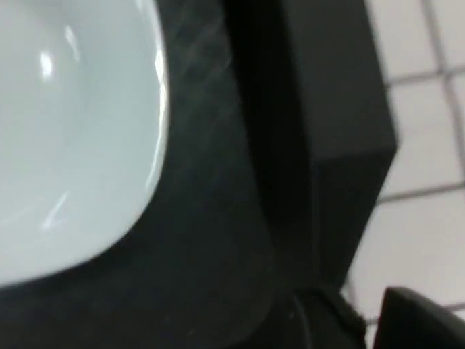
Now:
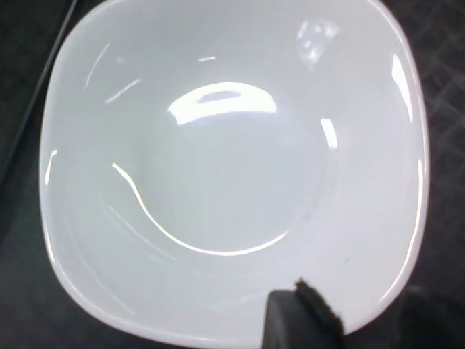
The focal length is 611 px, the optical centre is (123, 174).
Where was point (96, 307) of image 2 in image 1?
out of view
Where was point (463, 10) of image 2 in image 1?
out of view
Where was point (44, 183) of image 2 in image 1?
out of view
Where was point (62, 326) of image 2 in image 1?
out of view
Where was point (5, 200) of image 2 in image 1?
out of view
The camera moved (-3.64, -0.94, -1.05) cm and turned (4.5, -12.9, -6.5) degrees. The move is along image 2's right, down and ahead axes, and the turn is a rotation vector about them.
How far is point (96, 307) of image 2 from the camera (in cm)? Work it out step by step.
Match in image 1: out of view, so can't triangulate
Estimated depth ≈ 20.4 cm
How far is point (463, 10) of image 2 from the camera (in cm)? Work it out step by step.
Match in image 1: out of view, so can't triangulate
Estimated depth ≈ 22.2 cm
